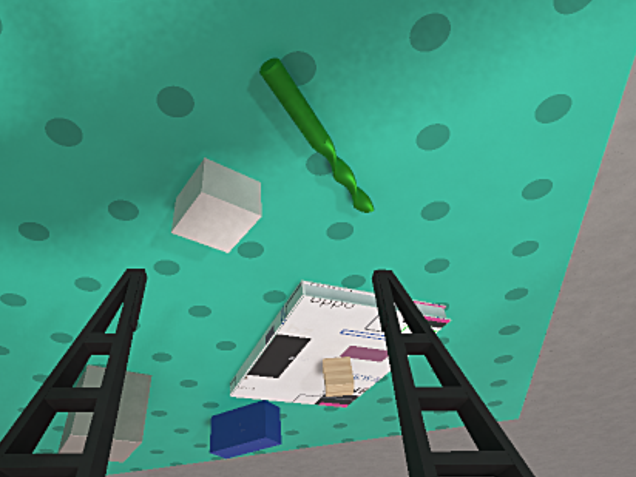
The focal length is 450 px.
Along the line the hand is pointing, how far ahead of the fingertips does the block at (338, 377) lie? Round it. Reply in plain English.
Roughly 7 cm.
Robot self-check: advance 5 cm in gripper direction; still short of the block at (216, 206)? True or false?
True
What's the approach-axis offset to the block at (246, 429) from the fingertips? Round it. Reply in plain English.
7 cm or so.
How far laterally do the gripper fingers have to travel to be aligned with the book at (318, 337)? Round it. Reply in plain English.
Close to 4 cm right.
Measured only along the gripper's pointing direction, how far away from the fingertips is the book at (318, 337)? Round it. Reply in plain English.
About 9 cm, forward only.
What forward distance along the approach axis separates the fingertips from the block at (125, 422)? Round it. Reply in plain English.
About 5 cm along the axis.
